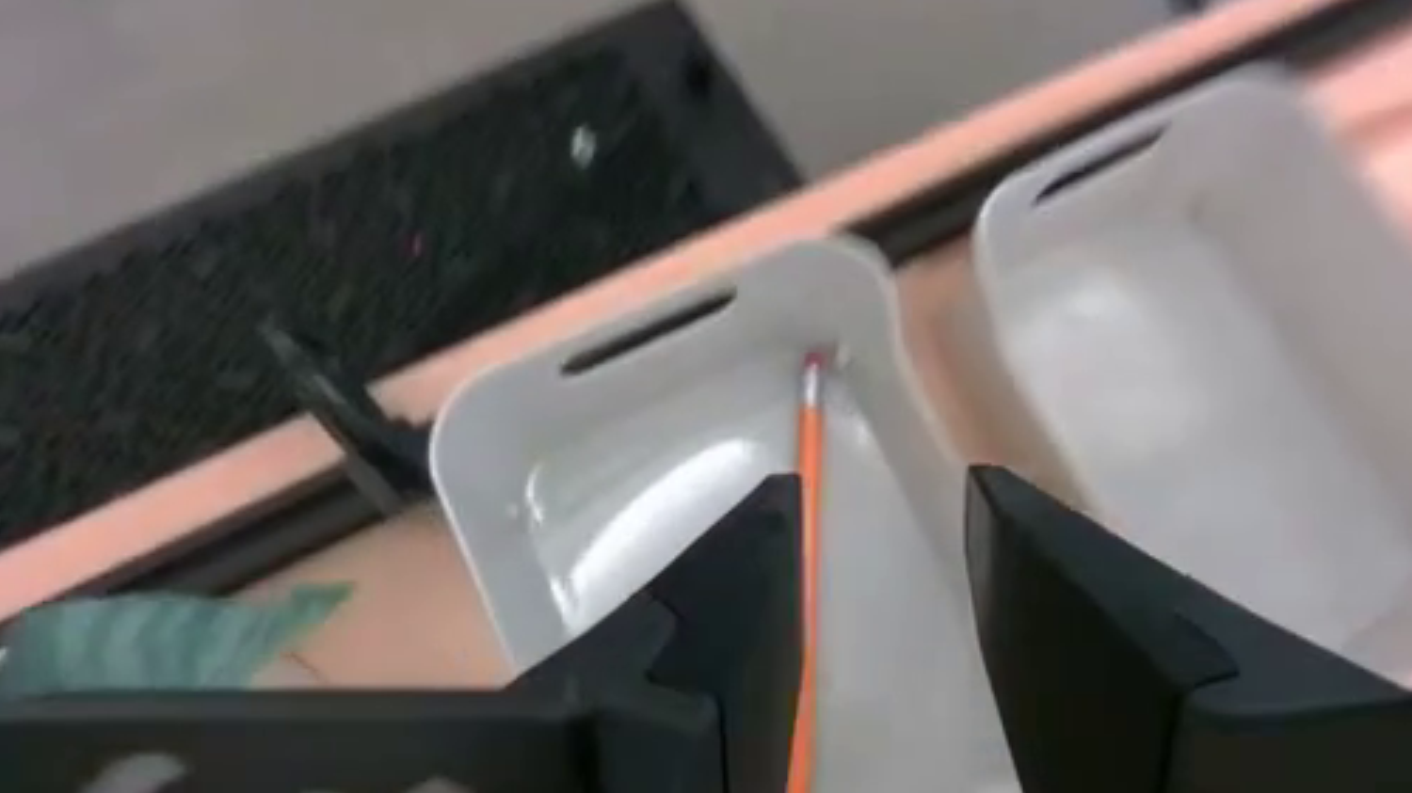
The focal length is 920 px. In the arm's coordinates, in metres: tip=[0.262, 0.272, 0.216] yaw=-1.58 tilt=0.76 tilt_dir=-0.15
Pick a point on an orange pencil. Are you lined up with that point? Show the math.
Orange pencil: pixel (817, 359)
Going straight down, the gripper lands at: (750, 655)
Error right in the image ~ 0.022 m
Error up in the image ~ 0.103 m
Image right, in the arm's axes = (cos(yaw), sin(yaw)) = (cos(-1.58), sin(-1.58)) = (-0.009, -1.000)
Image up, in the arm's axes = (-sin(yaw), cos(yaw)) = (1.000, -0.009)
Move = error right * image right + error up * image up = 0.022 * (-0.009, -1.000) + 0.103 * (1.000, -0.009) = (0.103, -0.023) m
New position = tip + move = (0.262, 0.272) + (0.103, -0.023) = (0.365, 0.249) m
Distance to move = sqrt(0.103**2 + (-0.023)**2) = 0.106 m
Lined up (within 0.02 m)? 0.106 >= 0.02, so no
